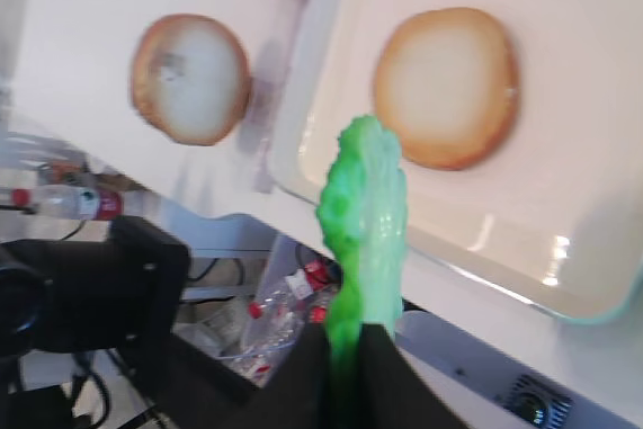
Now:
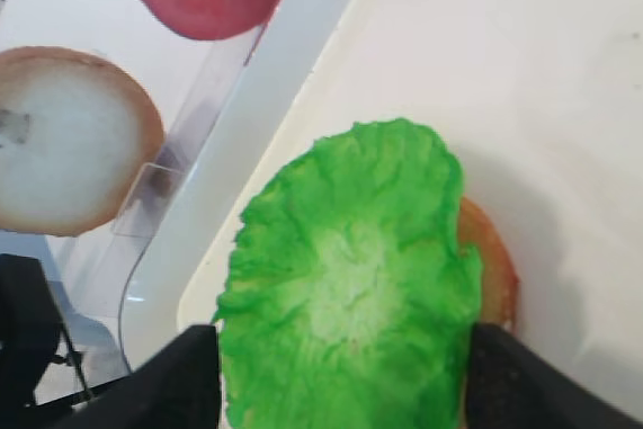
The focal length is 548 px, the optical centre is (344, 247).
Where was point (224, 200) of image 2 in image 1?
[313, 85]
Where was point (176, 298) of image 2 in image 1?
[294, 160]
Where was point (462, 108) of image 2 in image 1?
out of view
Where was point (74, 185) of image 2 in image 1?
[209, 105]
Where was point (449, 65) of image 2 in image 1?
out of view
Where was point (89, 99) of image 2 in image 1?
[211, 44]
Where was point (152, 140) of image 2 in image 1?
[245, 71]
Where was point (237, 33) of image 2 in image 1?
out of view
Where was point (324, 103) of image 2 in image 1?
[364, 4]
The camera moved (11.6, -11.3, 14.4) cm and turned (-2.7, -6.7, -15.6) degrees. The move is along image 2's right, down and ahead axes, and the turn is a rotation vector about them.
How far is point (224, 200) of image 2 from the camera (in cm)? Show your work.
Match in image 1: (313, 85)
Lens distortion: small
Without the rotation = (313, 85) rotated by (2.7, 6.7, 15.6) degrees = (426, 62)
Disparity in x = 426 − 224 = 202 px
Pixels from centre = 426 − 344 = 82 px
Depth = (focal length × move right − pixels from centre × move ahead) / disparity = (548 × 11.6 − 82 × 14.4) / 202 = (6356.8 − 1180.8) / 202 = 5176 / 202 = 25.6 cm
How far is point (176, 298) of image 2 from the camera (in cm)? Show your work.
Match in image 1: (294, 160)
Lens distortion: small
Without the rotation = (294, 160) rotated by (2.7, 6.7, 15.6) degrees = (386, 132)
Disparity in x = 386 − 176 = 210 px
Pixels from centre = 386 − 344 = 42 px
Depth = (focal length × move right − pixels from centre × move ahead) / disparity = (548 × 11.6 − 42 × 14.4) / 210 = (6356.8 − 604.8) / 210 = 5752 / 210 = 27.4 cm
